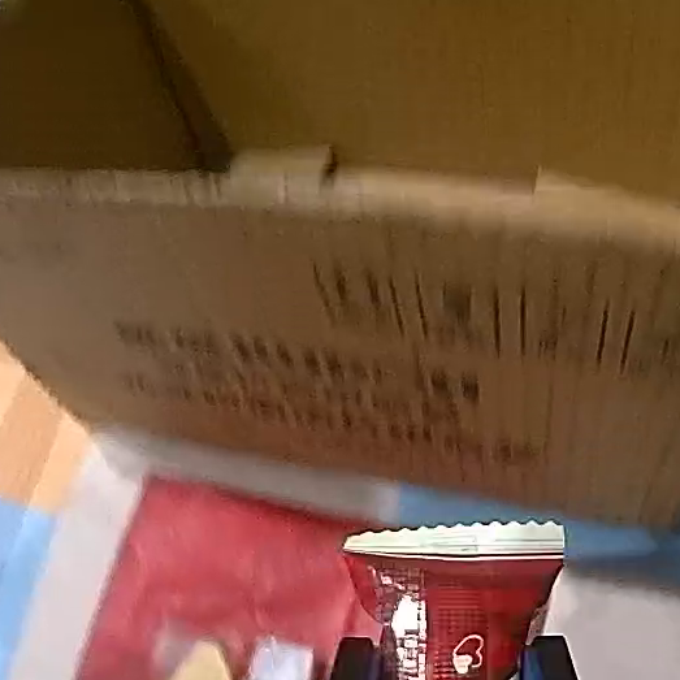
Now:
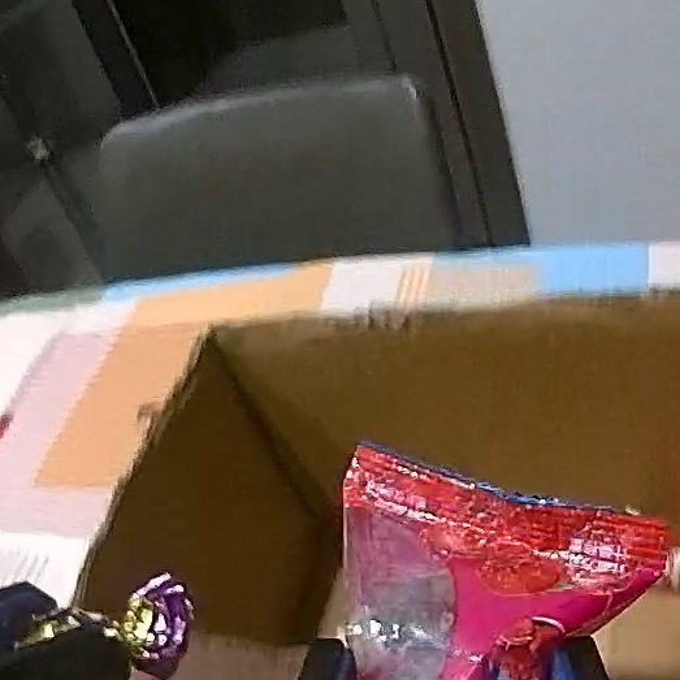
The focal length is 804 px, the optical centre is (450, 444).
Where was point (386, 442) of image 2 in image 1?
[282, 39]
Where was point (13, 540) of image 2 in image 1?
out of view
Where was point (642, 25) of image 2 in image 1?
out of view
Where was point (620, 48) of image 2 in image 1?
out of view
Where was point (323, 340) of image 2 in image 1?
out of view
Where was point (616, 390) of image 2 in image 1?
out of view
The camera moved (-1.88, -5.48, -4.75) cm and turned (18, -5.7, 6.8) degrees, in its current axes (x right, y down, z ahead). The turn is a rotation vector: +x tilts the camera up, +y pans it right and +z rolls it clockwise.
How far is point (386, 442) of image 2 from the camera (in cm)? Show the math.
In image 1: (282, 39)
Lens distortion: too large to triangulate
Estimated depth ≈ 36.4 cm
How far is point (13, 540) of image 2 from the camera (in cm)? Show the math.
In image 1: out of view, so can't triangulate
Estimated depth ≈ 50.3 cm
